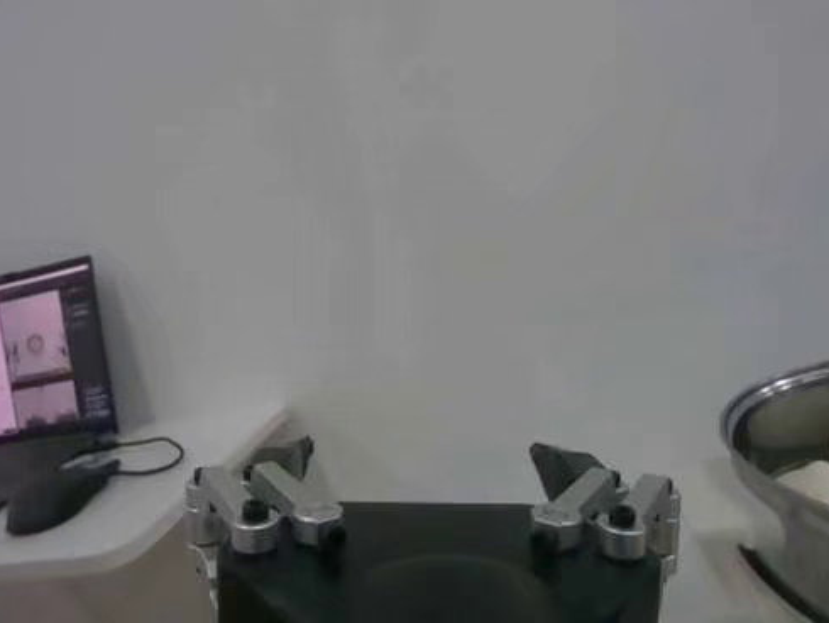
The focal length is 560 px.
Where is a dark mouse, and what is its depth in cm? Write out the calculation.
Pixel: (48, 503)
Edges: (7, 522), (117, 467)
Size in pixels = sqrt((117 - 7)^2 + (522 - 467)^2) = 123 px
Physical size: about 11.7 cm
Distance = focal length * physical size / size in pixels = 560 * 11.7 / 123 = 53.3 cm
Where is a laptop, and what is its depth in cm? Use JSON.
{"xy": [5, 349], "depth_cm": 82.0}
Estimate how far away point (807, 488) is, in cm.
34.4
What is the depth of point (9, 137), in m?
0.82
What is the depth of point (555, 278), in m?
0.69
